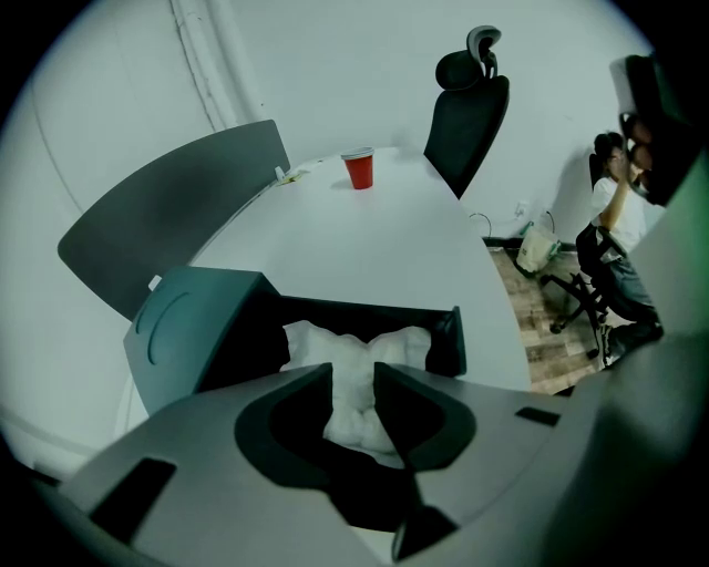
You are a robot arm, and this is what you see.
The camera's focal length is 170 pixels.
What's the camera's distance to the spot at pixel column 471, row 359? 11.8 cm
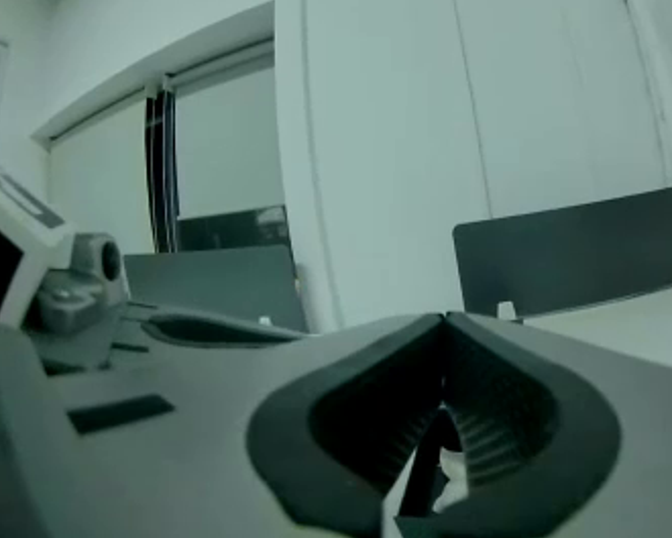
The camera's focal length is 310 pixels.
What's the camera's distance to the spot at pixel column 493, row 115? 63.1 cm
